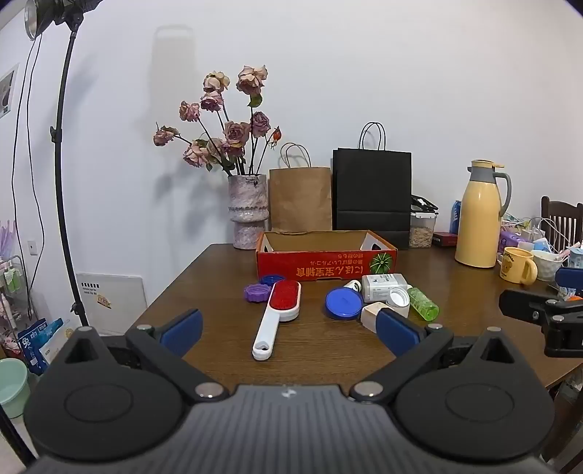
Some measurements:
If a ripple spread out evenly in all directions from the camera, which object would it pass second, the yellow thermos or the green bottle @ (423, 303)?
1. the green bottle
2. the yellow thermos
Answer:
2
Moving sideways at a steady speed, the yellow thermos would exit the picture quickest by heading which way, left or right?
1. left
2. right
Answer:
2
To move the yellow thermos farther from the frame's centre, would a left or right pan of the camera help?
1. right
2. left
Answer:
2
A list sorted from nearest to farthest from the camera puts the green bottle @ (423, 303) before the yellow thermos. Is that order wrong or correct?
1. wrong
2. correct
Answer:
2
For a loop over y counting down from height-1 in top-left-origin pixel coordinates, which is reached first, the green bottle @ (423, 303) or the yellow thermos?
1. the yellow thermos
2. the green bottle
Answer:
2
